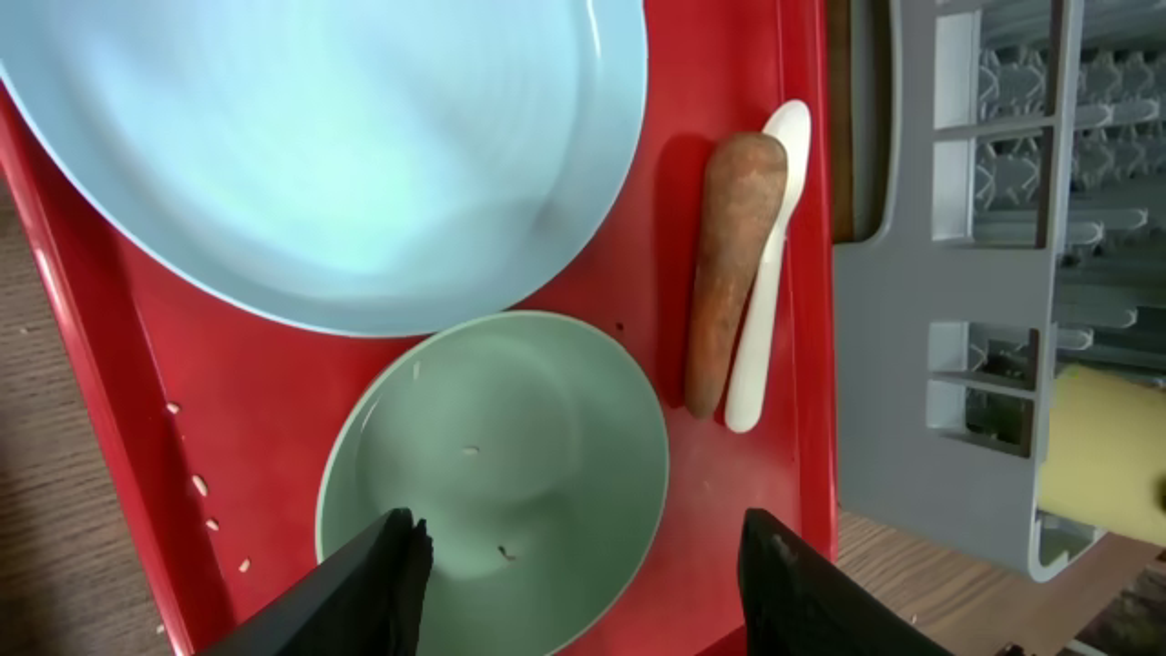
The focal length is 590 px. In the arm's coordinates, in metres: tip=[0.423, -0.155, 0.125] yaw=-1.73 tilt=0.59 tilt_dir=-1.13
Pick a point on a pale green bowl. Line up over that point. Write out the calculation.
Pale green bowl: pixel (492, 478)
Going straight down, the gripper lands at: (401, 382)
Error right in the image ≈ 0.033 m
Error up in the image ≈ -0.041 m
Image right, in the arm's axes = (cos(yaw), sin(yaw)) = (cos(-1.73), sin(-1.73)) = (-0.159, -0.987)
Image up, in the arm's axes = (-sin(yaw), cos(yaw)) = (0.987, -0.159)
Move = error right × image right + error up × image up = 0.033 × (-0.159, -0.987) + (-0.041) × (0.987, -0.159) = (-0.046, -0.026) m
Target = tip + move = (0.423, -0.155) + (-0.046, -0.026) = (0.377, -0.181) m
Distance to move = √((-0.046)² + (-0.026)²) = 0.053 m
Lined up before the move (within 0.02 m)? 0.053 ≥ 0.02, so no
